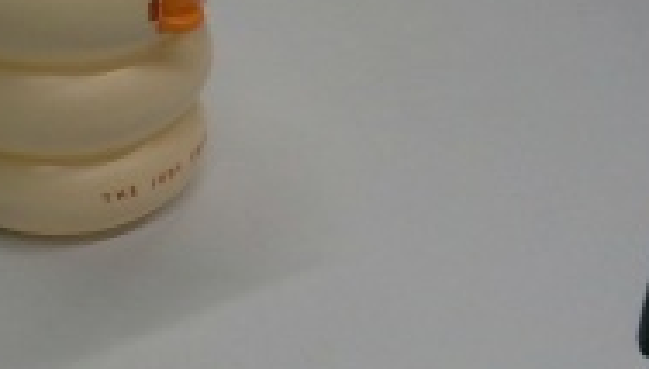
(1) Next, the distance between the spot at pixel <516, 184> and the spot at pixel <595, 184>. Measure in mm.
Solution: My estimate is 34 mm.
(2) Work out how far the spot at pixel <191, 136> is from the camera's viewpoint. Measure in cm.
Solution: 25.5 cm from the camera.
